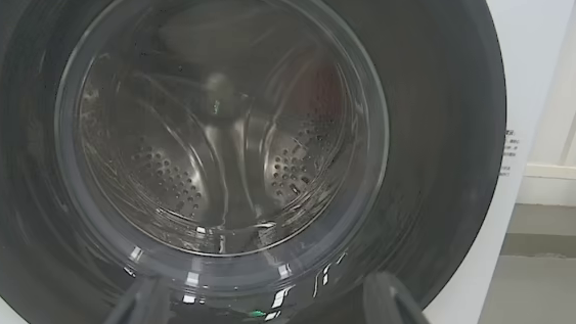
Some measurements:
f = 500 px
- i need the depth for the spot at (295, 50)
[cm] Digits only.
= 43.3
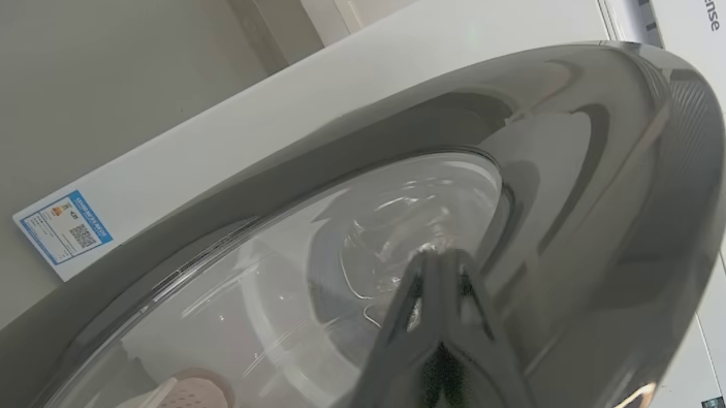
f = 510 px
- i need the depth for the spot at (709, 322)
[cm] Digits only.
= 42.8
